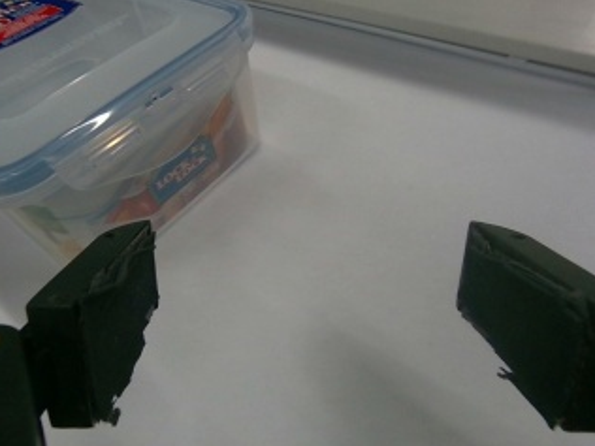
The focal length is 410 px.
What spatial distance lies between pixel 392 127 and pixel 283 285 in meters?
0.106

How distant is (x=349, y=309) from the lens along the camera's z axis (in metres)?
0.159

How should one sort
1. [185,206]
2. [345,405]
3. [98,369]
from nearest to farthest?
[98,369], [345,405], [185,206]

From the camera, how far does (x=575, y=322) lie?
0.068m

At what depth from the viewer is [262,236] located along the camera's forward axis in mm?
182

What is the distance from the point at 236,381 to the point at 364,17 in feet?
0.781

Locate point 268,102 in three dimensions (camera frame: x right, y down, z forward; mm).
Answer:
(-17, -71, 239)

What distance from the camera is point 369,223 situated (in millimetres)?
183

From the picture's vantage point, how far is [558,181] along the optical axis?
0.187m

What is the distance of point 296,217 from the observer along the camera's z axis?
0.615ft

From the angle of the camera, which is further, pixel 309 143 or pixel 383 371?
pixel 309 143

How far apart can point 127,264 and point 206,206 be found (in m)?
0.118

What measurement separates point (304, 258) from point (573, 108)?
15.7cm

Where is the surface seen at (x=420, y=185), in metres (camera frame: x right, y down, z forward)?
(0.057, -0.017, 0.193)

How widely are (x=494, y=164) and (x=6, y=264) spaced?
0.233 metres

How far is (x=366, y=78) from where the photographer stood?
24.5 cm

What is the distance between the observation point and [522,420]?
13.4 centimetres

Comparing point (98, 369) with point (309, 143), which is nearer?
point (98, 369)

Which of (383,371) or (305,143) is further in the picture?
(305,143)

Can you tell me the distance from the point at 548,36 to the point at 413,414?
0.686 ft

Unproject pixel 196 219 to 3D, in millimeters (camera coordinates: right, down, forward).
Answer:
(-48, -2, 190)

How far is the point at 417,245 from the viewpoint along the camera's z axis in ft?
0.572

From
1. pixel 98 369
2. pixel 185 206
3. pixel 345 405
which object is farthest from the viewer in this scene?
pixel 185 206
